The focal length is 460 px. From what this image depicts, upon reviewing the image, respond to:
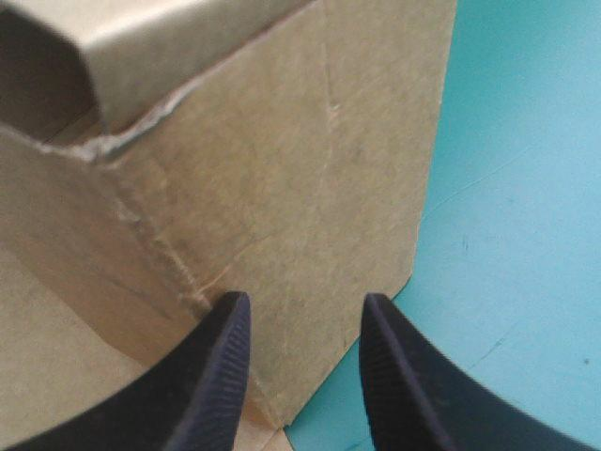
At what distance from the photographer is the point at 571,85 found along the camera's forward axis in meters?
0.288

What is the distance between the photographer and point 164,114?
0.083 m

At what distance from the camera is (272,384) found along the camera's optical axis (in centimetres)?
18.1

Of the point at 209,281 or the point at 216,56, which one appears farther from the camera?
the point at 209,281

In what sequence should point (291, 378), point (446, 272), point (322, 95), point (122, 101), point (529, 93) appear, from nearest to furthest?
point (122, 101) → point (322, 95) → point (291, 378) → point (446, 272) → point (529, 93)

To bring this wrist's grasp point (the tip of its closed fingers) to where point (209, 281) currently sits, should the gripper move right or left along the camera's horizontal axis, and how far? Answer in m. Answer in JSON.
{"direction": "left", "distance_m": 0.024}

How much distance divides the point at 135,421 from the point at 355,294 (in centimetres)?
14.5

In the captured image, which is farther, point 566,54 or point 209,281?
point 566,54

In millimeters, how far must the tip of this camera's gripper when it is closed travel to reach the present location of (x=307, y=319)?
55

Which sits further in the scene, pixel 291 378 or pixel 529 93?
pixel 529 93

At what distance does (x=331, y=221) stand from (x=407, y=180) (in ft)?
0.156

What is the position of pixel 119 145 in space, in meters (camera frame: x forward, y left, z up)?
(0.080, 0.031, 0.010)

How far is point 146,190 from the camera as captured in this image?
0.087m

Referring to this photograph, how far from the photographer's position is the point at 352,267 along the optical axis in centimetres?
18.3

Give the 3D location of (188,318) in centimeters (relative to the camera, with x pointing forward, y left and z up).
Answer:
(12.3, 2.9, -3.1)

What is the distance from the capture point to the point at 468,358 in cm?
21.9

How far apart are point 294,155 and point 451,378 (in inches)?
2.46

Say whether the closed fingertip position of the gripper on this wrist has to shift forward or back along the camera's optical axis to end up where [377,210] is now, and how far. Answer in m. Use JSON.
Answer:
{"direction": "forward", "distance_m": 0.052}

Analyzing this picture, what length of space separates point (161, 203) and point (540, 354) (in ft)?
0.656

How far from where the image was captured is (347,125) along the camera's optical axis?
0.425 ft

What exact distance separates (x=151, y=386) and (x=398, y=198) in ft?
0.428

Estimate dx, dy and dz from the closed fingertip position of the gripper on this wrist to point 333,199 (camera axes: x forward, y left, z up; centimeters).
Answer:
(2.2, -0.9, 3.3)

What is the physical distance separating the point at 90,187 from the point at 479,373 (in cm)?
19.2

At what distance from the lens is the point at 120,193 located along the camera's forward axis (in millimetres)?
86

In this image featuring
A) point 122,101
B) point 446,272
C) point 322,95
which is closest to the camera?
point 122,101

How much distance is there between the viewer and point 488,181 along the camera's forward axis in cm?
26.5

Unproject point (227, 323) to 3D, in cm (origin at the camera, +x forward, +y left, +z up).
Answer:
(9.9, 1.5, -2.6)
